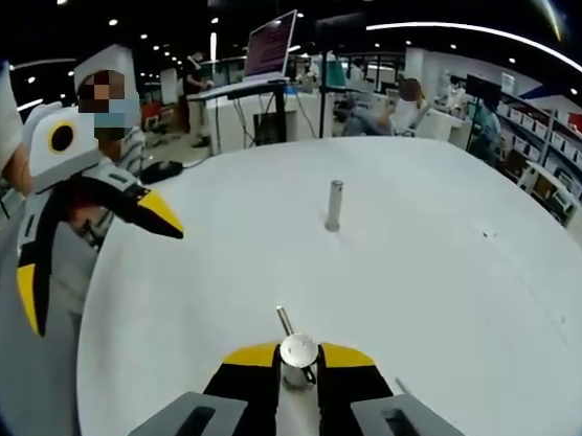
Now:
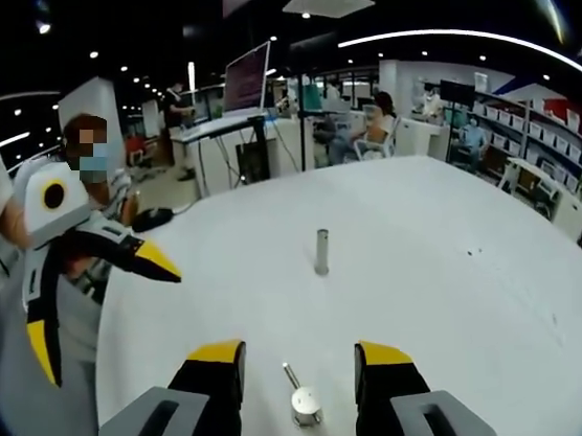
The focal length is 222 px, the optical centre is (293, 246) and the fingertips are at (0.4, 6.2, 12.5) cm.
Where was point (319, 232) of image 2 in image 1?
[334, 183]
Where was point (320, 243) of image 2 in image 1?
[333, 194]
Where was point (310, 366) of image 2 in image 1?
[306, 318]
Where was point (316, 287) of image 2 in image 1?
[324, 241]
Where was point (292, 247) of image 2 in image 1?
[303, 202]
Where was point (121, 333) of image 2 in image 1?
[114, 283]
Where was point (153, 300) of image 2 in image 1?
[151, 250]
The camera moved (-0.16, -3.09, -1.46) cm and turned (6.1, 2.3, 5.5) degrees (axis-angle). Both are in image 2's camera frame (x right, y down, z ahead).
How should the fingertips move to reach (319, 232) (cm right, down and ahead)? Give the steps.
Same point in image 1: (334, 183)
Lens distortion: too large to triangulate
Estimated depth ~ 25.4 cm
Right of the camera = (x - centre x) * depth / focal length = (319 - 293) * 25.4 / 222 = 3.0 cm
Down from the camera = (y - centre y) * depth / focal length = (232 - 246) * 25.4 / 222 = -1.6 cm
Offset = (right, down, depth) - fingertips = (3.0, -1.6, 25.4) - (0.4, 6.2, 12.5) = (2.6, -7.8, 12.9) cm
Is that point where the fingertips would close? no
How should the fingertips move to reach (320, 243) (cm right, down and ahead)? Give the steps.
Same point in image 1: (333, 194)
Lens distortion: small
With the camera's turn undone = (333, 194) rotated by (-6.1, -2.3, -5.5) degrees = (319, 216)
Disparity in y = 216 - 243 = -27 px
Pixels from centre = 216 - 246 = -30 px
Depth = (focal length * move down - pixels from centre * move ahead) / disparity = (222 * (-3.09) - (-30) * (-1.46)) / (-27) = (-685.98 - 43.8) / (-27) = -729.78 / (-27) = 27.0 cm
Right of the camera = (x - centre x) * depth / focal length = (320 - 293) * 27.0 / 222 = 3.3 cm
Down from the camera = (y - centre y) * depth / focal length = (243 - 246) * 27.0 / 222 = -0.4 cm
Offset = (right, down, depth) - fingertips = (3.3, -0.4, 27.0) - (0.4, 6.2, 12.5) = (2.9, -6.6, 14.5) cm
Is that point where the fingertips would close? no
